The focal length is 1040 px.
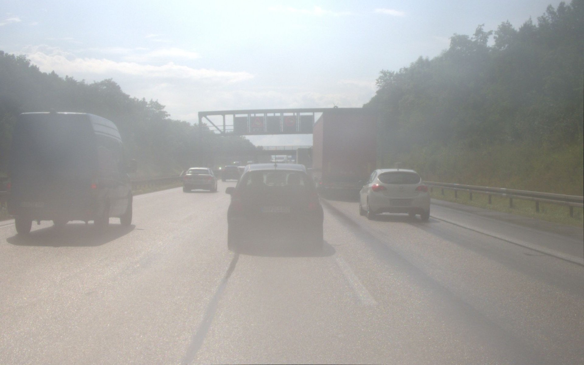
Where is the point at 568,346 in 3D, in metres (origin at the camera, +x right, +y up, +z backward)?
(2.35, -1.41, -8.82)

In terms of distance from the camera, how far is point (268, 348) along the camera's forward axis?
28.9 feet

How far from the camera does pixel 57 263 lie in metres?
15.6

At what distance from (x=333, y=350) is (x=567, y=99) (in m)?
52.3

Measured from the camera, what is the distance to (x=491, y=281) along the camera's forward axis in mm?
13866

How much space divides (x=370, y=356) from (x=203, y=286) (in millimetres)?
4922

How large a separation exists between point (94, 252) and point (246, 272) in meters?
4.06

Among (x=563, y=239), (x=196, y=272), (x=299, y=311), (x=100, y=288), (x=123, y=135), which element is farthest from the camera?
(x=123, y=135)

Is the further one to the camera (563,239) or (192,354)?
(563,239)

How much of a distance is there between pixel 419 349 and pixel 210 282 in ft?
17.4

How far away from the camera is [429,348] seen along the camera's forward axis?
8.77m

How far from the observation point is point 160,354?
8.49 m

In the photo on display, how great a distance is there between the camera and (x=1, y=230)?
23.6m

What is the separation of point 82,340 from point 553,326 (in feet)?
14.4

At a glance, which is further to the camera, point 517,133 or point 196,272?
point 517,133

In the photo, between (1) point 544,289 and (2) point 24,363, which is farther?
(1) point 544,289

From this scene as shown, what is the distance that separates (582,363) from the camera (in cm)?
813

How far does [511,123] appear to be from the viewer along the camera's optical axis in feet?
228

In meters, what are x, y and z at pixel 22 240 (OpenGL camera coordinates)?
(-5.32, -1.21, -20.72)

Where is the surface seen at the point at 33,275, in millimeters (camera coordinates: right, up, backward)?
(-3444, -1290, -13971)

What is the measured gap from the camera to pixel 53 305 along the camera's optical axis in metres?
11.3

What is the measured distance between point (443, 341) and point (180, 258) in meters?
8.51

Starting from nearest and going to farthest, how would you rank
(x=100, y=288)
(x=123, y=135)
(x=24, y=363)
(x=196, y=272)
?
(x=24, y=363) → (x=100, y=288) → (x=196, y=272) → (x=123, y=135)
